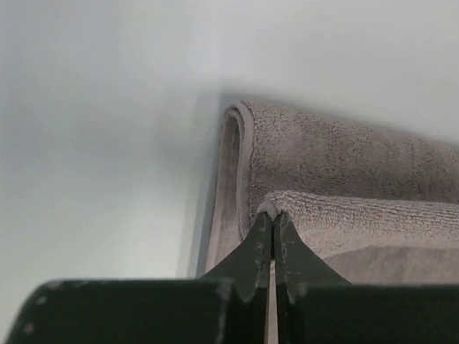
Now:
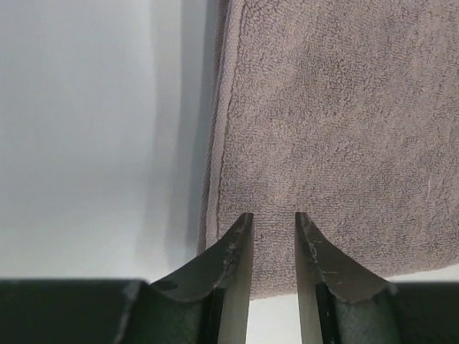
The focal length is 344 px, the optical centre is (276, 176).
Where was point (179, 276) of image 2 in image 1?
on the gripper
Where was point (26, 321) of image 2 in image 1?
on the gripper
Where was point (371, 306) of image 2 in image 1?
on the gripper
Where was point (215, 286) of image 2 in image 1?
on the gripper
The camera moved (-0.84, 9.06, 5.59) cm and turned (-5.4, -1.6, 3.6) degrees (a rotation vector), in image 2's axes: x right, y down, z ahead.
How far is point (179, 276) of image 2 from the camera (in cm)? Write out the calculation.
Match in image 1: it moves with the camera, so can't triangulate
Depth by eye ≈ 8.0 cm
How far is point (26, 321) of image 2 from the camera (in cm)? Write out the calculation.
Match in image 1: it moves with the camera, so can't triangulate
Depth by eye ≈ 3.1 cm
